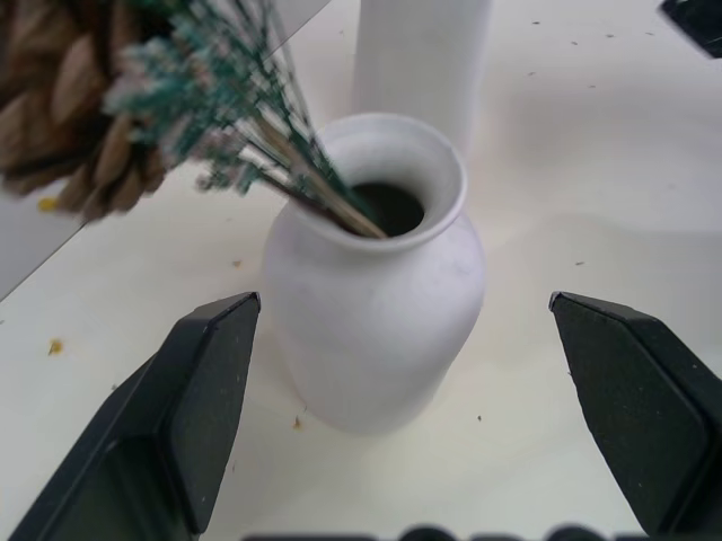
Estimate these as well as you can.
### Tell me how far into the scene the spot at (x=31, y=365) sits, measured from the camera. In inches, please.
around 8.8 inches

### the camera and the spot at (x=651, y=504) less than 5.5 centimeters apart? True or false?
false

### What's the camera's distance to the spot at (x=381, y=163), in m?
around 0.129 meters

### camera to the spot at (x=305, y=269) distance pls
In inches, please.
around 4.8 inches

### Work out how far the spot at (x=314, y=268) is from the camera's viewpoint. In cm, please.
around 12.0 centimeters

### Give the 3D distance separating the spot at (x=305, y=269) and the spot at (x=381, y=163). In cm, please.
around 3.8 centimeters

